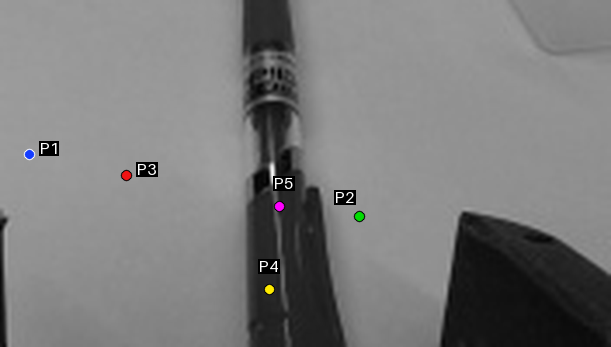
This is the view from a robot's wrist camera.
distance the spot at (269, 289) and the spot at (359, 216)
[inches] 1 in
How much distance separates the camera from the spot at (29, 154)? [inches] 6 in
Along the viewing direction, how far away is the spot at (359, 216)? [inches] 6 in
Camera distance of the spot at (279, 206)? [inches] 5 in
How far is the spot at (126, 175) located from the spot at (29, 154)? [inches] 1 in
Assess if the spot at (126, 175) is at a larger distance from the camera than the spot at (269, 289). yes
